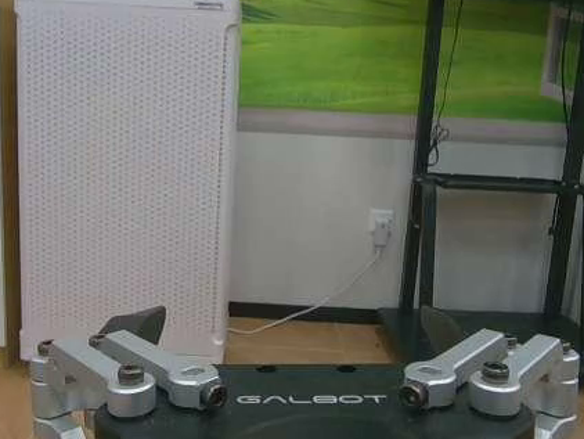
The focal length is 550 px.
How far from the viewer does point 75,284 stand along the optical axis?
1.452m

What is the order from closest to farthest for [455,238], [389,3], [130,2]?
[130,2] < [389,3] < [455,238]

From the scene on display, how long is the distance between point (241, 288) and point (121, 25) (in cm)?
105.8

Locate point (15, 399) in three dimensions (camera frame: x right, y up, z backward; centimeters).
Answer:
(-72.4, -47.2, -140.7)

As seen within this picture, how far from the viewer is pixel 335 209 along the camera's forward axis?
1.977 m

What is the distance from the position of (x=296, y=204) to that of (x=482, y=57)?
818mm

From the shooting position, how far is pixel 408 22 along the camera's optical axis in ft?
6.024

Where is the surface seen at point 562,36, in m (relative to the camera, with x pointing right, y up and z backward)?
(0.924, 0.626, -1.862)

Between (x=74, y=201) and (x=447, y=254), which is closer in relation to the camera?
(x=74, y=201)

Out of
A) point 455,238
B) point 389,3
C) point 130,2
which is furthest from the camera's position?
point 455,238

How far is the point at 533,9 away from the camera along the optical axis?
6.025ft

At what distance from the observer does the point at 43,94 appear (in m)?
1.339

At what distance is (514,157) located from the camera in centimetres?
195.2

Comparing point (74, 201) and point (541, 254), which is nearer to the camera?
point (74, 201)

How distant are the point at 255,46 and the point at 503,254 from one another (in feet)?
3.825

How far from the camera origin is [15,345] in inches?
60.92

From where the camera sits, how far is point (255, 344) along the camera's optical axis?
1.841 m

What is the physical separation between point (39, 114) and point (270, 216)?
34.85 inches

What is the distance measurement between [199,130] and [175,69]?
0.165 metres

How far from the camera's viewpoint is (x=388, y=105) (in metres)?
1.898

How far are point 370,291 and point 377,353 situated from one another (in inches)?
10.85

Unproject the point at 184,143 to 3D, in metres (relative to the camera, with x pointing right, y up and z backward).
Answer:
(-0.277, 0.197, -1.384)

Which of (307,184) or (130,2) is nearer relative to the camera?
(130,2)
